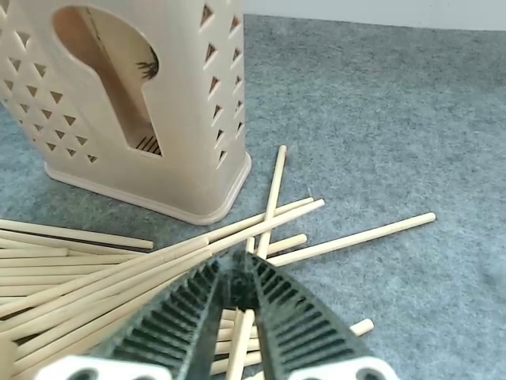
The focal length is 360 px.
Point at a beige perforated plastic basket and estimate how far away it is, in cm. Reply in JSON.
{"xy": [125, 89], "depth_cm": 17.2}
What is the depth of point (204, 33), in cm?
14.6
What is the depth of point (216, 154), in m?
0.196
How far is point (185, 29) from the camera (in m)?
0.136
